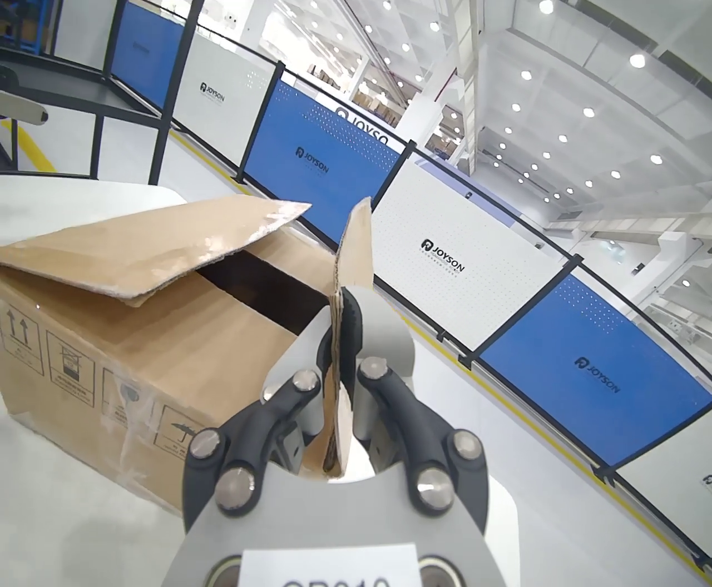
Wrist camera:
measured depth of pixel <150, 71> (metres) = 2.63
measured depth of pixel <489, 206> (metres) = 2.12
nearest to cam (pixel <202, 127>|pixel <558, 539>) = pixel <558, 539>
